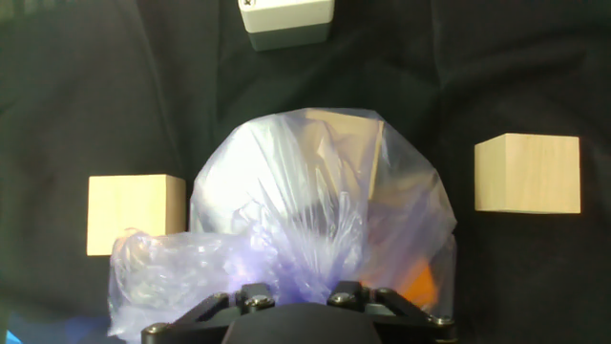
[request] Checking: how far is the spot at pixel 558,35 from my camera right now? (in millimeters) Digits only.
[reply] 402
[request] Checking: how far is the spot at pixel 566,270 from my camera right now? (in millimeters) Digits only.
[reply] 381
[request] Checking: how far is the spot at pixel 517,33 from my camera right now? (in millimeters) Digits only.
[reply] 402
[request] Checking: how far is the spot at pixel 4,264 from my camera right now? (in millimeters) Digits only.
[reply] 373
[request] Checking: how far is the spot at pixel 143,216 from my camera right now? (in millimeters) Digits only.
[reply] 329
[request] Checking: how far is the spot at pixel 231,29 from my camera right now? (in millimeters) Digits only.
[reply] 401
